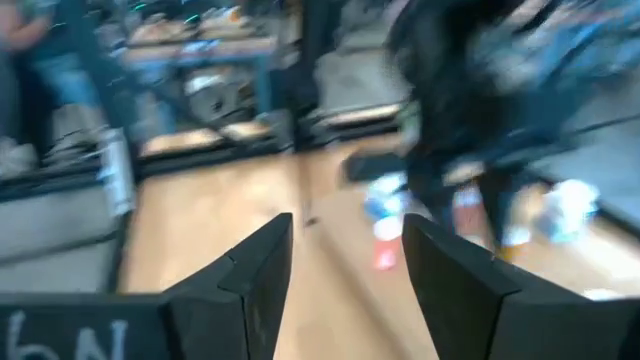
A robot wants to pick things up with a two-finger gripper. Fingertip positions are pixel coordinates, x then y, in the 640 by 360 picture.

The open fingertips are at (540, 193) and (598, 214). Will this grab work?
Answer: Yes

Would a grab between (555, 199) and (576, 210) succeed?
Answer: No

